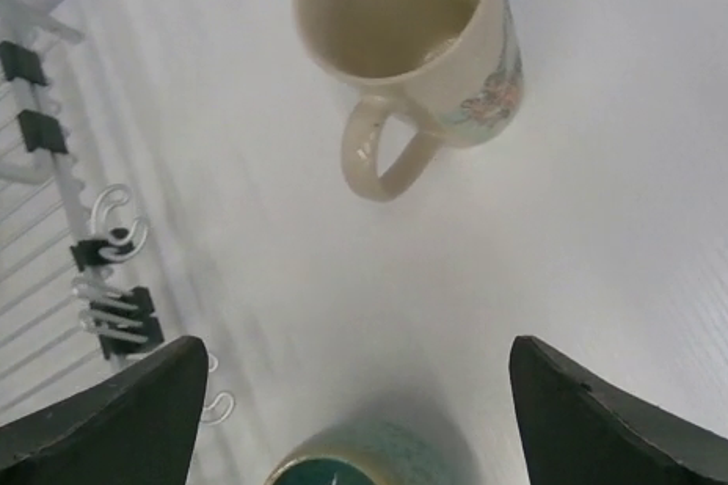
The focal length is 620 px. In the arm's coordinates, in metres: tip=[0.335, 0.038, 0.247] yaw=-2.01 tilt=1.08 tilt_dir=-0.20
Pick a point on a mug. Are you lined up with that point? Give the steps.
Mug: pixel (400, 0)
Going straight down, the gripper lands at: (525, 355)
Error right in the image ~ -0.043 m
Error up in the image ~ 0.186 m
Image right, in the arm's axes = (cos(yaw), sin(yaw)) = (cos(-2.01), sin(-2.01)) = (-0.425, -0.905)
Image up, in the arm's axes = (-sin(yaw), cos(yaw)) = (0.905, -0.425)
Move = error right * image right + error up * image up = -0.043 * (-0.425, -0.905) + 0.186 * (0.905, -0.425) = (0.187, -0.040) m
New position = tip + move = (0.335, 0.038) + (0.187, -0.040) = (0.522, -0.002) m
Length of the move = sqrt(0.187**2 + (-0.040)**2) = 0.191 m
Lined up (within 0.02 m)? 0.191 >= 0.02, so no
